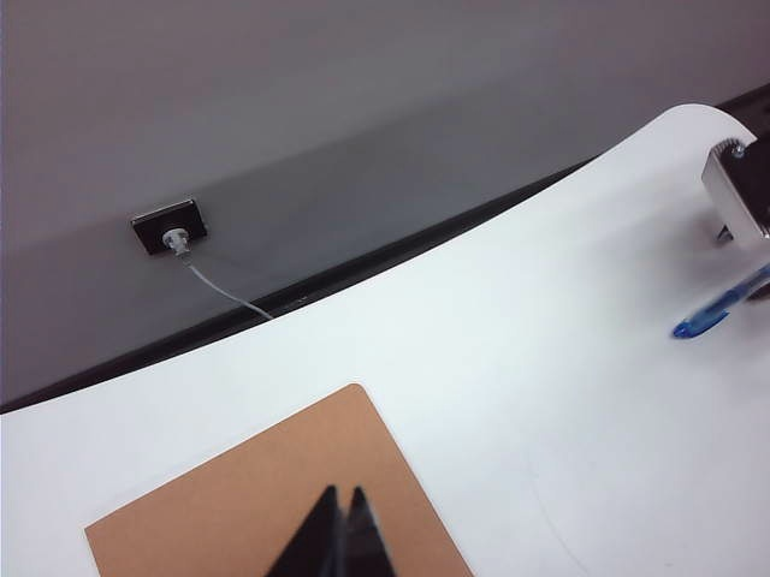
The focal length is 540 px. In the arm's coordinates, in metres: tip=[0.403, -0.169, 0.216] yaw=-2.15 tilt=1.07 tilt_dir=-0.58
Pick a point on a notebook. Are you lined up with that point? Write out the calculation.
Notebook: at (242, 493)
Going straight down, the gripper lands: below the image
Error right in the image ≈ -0.079 m
Error up in the image ≈ 0.053 m
Image right, in the arm's axes = (cos(yaw), sin(yaw)) = (cos(-2.15), sin(-2.15)) = (-0.547, -0.837)
Image up, in the arm's axes = (-sin(yaw), cos(yaw)) = (0.837, -0.547)
Move = error right × image right + error up × image up = -0.079 × (-0.547, -0.837) + 0.053 × (0.837, -0.547) = (0.088, 0.037) m
Target = tip + move = (0.403, -0.169) + (0.088, 0.037) = (0.491, -0.132) m
Length of the move = √(0.088² + 0.037²) = 0.095 m
Lined up (within 0.02 m)? 0.095 ≥ 0.02, so no
